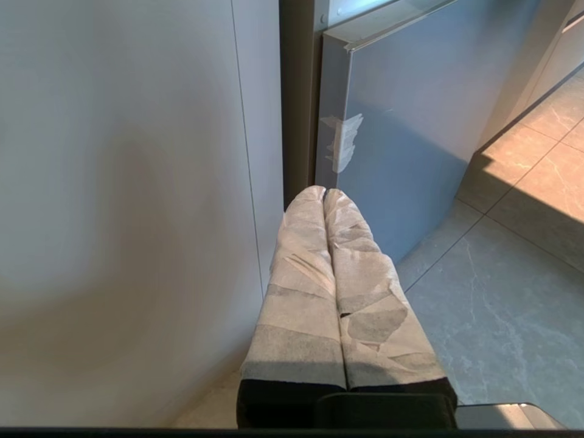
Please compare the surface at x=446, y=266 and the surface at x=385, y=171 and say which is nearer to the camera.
The surface at x=385, y=171.

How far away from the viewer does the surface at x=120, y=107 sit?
386 millimetres.

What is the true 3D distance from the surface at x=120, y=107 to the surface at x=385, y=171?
484 millimetres.

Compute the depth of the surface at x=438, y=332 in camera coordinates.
1071 millimetres.

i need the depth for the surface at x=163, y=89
409 millimetres.

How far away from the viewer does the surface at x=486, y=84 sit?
863 millimetres.

